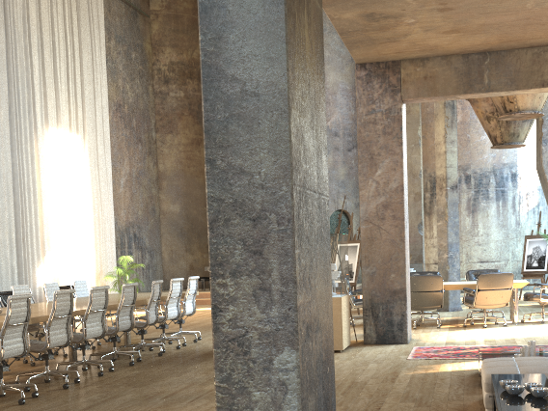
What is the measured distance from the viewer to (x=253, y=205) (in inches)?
167

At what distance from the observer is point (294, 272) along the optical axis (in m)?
4.18

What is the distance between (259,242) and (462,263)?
21.1m

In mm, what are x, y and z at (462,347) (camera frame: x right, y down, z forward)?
(2436, 1832, 10837)

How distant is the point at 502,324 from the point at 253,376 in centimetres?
1062

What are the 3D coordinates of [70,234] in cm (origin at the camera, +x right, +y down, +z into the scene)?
(-488, 71, 2040)

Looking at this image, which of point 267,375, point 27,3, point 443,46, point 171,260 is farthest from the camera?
point 171,260

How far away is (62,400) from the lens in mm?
7829

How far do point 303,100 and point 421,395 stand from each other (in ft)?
12.4

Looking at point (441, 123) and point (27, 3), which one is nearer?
point (441, 123)

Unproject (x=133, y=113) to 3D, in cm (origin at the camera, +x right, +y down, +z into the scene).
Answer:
(-411, -265, 2536)

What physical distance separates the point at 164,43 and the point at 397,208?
56.5 feet

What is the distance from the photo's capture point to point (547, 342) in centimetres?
1110

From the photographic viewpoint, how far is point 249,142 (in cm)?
426

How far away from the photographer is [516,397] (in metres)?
5.06

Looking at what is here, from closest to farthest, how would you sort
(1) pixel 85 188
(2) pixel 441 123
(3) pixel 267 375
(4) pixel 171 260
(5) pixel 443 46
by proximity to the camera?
(3) pixel 267 375 → (5) pixel 443 46 → (2) pixel 441 123 → (1) pixel 85 188 → (4) pixel 171 260

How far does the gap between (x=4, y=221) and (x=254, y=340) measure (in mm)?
14325

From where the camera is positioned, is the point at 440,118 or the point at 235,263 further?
the point at 440,118

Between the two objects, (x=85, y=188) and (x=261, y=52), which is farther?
(x=85, y=188)

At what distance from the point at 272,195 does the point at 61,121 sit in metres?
16.9

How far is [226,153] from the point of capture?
14.1ft

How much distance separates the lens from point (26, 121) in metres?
18.7

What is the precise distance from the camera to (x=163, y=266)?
26843 millimetres
